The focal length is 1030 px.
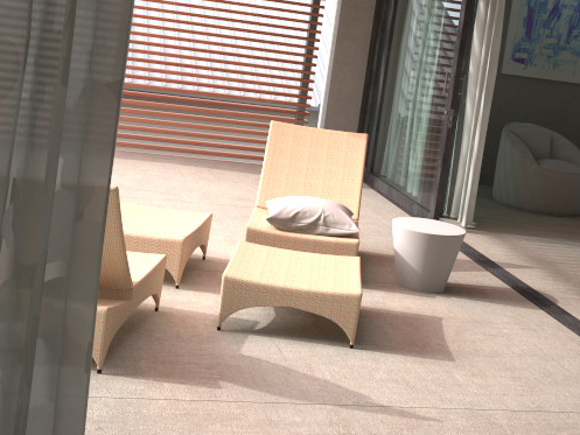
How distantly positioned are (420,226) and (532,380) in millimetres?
1603

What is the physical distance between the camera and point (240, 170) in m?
10.1

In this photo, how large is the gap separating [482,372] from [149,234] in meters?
1.98

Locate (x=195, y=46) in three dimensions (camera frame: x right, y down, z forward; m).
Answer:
(-1.30, -2.36, 14.11)

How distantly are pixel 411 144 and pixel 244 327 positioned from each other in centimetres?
414

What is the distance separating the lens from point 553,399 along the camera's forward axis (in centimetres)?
490

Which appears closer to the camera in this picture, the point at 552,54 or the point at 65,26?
the point at 65,26

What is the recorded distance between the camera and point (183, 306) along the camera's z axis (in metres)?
5.60

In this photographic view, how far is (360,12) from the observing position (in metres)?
10.4

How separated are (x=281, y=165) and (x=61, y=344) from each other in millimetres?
5157

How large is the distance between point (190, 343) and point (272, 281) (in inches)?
19.9

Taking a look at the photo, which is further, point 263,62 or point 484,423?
point 263,62

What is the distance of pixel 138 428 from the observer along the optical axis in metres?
4.04

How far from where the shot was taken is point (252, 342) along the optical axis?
16.9ft

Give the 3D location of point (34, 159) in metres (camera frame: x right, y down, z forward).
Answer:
(-0.46, -0.11, 1.89)

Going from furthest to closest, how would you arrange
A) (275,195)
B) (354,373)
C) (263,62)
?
1. (263,62)
2. (275,195)
3. (354,373)

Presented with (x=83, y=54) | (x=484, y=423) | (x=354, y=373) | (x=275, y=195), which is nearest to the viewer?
(x=83, y=54)

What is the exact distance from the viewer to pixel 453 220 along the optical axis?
886cm

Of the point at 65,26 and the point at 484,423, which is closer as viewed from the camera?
the point at 65,26

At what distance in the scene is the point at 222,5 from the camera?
15.3 meters

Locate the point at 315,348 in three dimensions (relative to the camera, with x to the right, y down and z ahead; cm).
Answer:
(13, 64, 519)

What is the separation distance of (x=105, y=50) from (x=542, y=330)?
460 cm

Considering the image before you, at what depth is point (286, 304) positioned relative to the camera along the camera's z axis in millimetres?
5209
